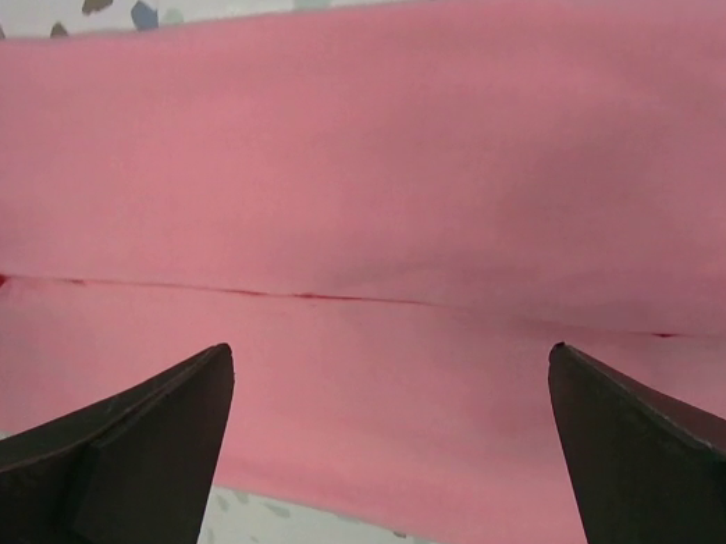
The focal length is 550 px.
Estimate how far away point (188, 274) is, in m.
0.25
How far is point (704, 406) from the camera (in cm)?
18.9
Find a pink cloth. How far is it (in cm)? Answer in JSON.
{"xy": [520, 173], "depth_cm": 18.8}
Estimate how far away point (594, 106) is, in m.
0.17
